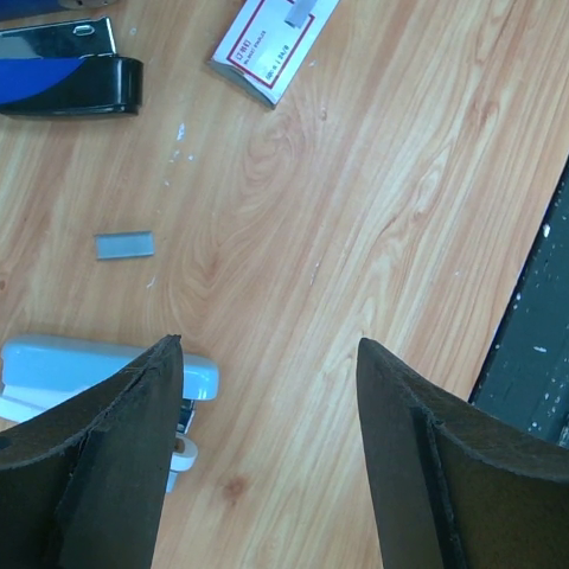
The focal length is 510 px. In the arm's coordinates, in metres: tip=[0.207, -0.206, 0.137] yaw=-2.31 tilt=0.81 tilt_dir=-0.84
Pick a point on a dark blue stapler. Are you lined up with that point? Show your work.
Dark blue stapler: pixel (43, 70)
Where the gripper would land if lowered vertically: (241, 301)
Gap right in the image ≈ -0.092 m
Gap up in the image ≈ 0.107 m
Image right, in the arm's axes = (cos(yaw), sin(yaw)) = (cos(-2.31), sin(-2.31)) = (-0.674, -0.739)
Image up, in the arm's axes = (-sin(yaw), cos(yaw)) = (0.739, -0.674)
Move = gap right · image right + gap up · image up = -0.092 · (-0.674, -0.739) + 0.107 · (0.739, -0.674) = (0.141, -0.004) m
New position = tip + move = (0.207, -0.206) + (0.141, -0.004) = (0.348, -0.210) m
Length of the move = √(0.141² + (-0.004)²) = 0.141 m
Lined up (within 0.02 m)? 0.141 ≥ 0.02, so no
